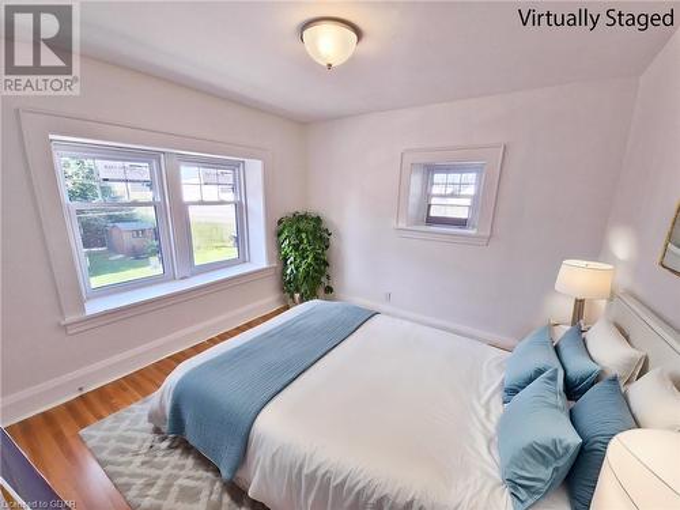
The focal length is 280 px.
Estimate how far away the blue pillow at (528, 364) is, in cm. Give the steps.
Edge pixels: (549, 326), (503, 403)
True span ≈ 44.2 cm
Apparent span = √((549 - 503)² + (403 - 326)²) = 90 px
Distance from the camera = focal length · true span / apparent span = 280 · 44.2 / 90 = 137.5 cm
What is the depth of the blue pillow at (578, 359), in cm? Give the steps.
Edge pixels: (569, 326), (585, 393)
True span ≈ 30.4 cm
Apparent span = √((585 - 569)² + (393 - 326)²) = 69 px
Distance from the camera = focal length · true span / apparent span = 280 · 30.4 / 69 = 123.4 cm
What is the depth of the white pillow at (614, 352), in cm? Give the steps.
Edge pixels: (587, 329), (637, 377)
True span ≈ 30.5 cm
Apparent span = √((637 - 587)² + (377 - 329)²) = 69 px
Distance from the camera = focal length · true span / apparent span = 280 · 30.5 / 69 = 123.8 cm
